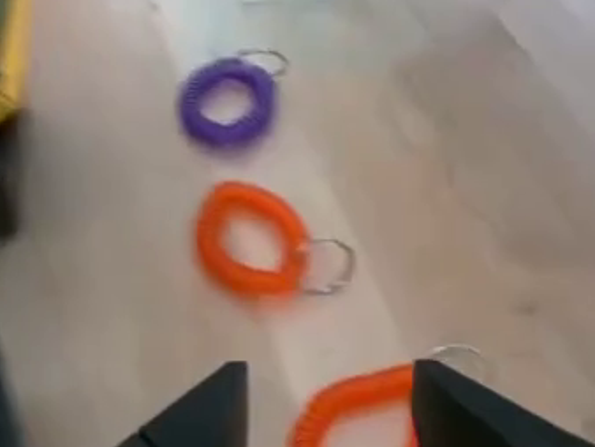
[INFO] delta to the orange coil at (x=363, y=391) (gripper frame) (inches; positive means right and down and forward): 0.8, 1.9, 2.9
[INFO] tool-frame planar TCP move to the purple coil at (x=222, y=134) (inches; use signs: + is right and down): -1.3, -1.2
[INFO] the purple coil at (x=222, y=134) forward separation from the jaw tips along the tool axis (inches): 6.4
